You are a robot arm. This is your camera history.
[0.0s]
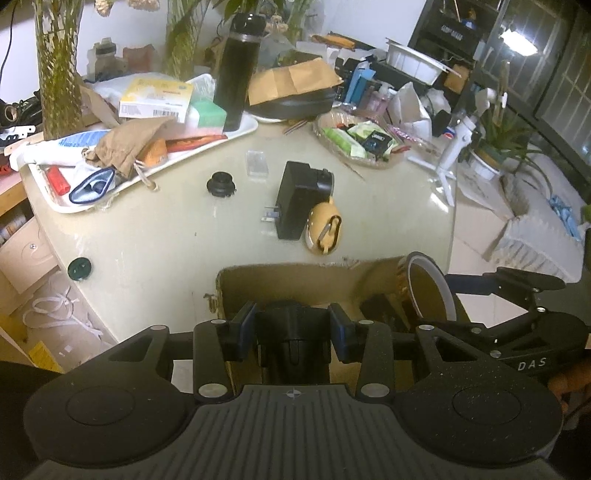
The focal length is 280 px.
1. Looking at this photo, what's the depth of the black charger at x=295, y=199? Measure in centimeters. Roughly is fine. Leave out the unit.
30
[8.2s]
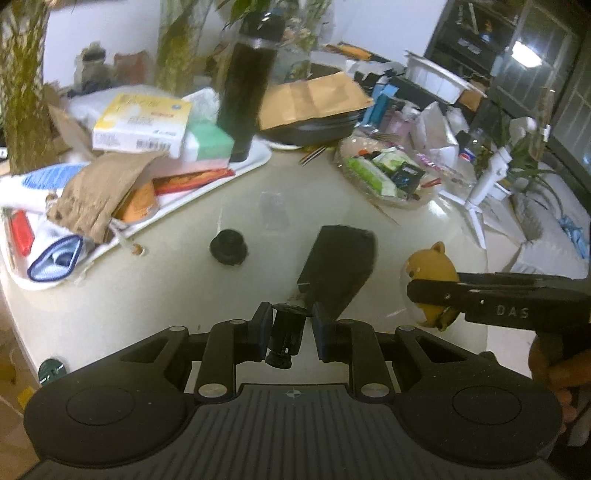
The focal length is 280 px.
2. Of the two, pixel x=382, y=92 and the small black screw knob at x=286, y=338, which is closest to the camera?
small black screw knob at x=286, y=338
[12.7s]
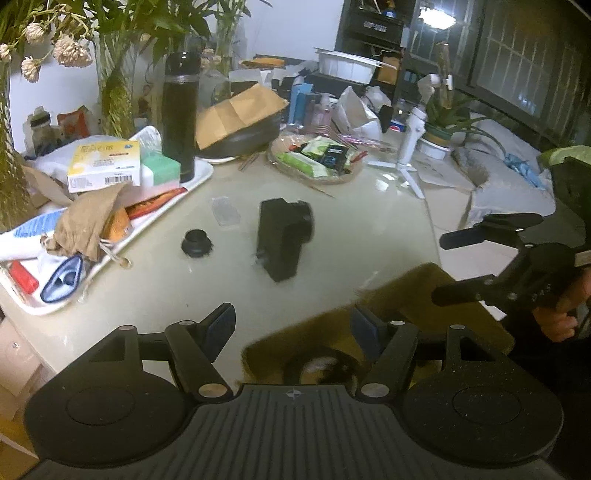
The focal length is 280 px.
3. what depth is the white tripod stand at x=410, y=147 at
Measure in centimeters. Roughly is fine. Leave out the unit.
62
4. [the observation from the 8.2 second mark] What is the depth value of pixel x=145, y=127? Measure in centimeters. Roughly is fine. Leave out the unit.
26
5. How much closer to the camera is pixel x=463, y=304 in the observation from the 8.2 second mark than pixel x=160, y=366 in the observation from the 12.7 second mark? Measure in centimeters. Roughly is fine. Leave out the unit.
7
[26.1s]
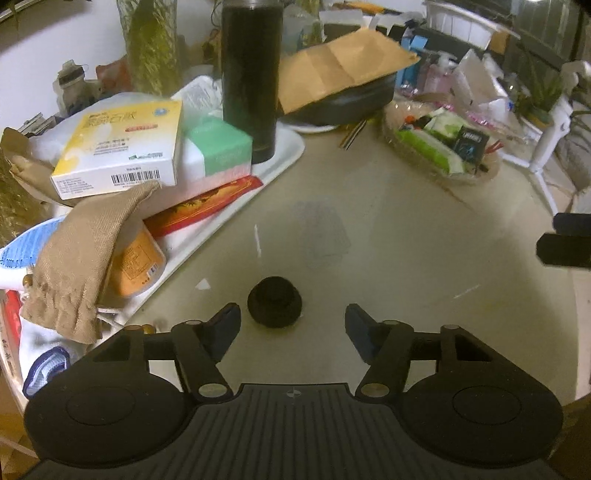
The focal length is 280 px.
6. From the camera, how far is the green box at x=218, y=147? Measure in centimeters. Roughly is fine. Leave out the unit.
25
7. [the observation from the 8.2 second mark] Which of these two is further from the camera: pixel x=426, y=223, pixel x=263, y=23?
pixel x=426, y=223
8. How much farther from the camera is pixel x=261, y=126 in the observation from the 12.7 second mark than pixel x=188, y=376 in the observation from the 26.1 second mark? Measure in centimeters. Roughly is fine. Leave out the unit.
50
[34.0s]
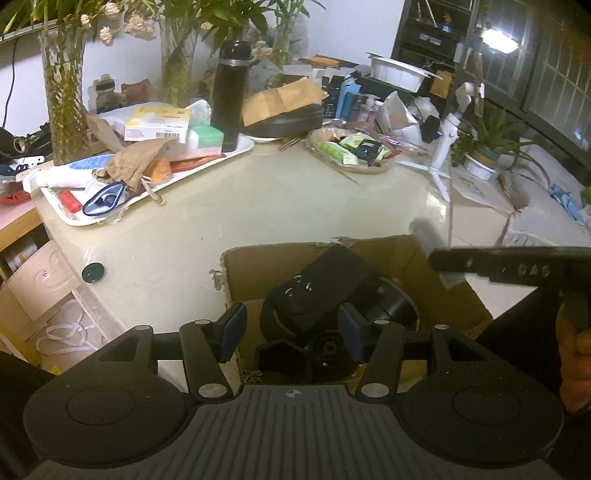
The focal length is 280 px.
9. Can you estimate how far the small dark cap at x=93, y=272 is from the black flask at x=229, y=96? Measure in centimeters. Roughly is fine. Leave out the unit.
41
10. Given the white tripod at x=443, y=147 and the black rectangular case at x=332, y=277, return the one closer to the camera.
black rectangular case
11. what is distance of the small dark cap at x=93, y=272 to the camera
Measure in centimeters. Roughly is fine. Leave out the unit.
26
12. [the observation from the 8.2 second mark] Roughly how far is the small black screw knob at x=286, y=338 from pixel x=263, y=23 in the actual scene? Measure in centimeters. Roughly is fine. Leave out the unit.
37
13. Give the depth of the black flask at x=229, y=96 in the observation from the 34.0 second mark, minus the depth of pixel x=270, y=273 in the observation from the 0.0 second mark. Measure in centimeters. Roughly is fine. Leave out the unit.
25
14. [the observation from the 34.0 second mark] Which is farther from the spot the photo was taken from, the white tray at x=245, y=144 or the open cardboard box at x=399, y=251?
white tray
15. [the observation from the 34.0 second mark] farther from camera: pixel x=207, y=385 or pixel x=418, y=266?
pixel x=418, y=266
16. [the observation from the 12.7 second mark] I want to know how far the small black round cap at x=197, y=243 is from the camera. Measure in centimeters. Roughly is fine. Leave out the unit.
33
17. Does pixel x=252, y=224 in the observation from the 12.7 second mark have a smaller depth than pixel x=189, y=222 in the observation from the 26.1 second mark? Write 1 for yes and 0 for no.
0
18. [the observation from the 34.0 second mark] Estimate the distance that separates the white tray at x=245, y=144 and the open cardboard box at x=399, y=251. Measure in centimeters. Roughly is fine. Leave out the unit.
42
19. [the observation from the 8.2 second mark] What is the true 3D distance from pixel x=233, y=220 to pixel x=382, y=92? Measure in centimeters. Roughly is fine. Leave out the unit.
60
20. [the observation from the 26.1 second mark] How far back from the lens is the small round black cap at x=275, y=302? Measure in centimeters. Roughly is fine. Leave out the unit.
19
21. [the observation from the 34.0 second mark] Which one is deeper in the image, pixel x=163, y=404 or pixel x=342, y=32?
pixel x=342, y=32
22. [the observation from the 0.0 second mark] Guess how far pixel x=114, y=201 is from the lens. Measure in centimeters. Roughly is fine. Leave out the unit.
31
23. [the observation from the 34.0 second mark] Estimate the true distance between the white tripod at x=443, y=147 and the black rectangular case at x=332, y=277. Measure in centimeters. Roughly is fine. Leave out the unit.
59
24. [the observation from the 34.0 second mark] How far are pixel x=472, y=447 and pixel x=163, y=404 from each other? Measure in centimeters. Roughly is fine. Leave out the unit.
7
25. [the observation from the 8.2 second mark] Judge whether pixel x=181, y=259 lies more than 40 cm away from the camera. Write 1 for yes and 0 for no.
0
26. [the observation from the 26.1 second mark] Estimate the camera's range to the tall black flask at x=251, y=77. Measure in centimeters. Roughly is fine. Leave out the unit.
24
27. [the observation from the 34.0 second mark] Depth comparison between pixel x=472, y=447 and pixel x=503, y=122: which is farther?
pixel x=503, y=122
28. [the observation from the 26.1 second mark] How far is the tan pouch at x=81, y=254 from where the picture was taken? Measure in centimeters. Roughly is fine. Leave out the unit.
14
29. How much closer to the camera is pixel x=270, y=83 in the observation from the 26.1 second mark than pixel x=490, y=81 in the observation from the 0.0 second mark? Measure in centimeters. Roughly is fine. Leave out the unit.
114
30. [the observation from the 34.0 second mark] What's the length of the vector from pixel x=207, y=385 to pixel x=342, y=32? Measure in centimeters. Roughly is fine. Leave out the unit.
173
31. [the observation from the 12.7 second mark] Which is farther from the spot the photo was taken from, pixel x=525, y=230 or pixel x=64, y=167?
pixel x=64, y=167
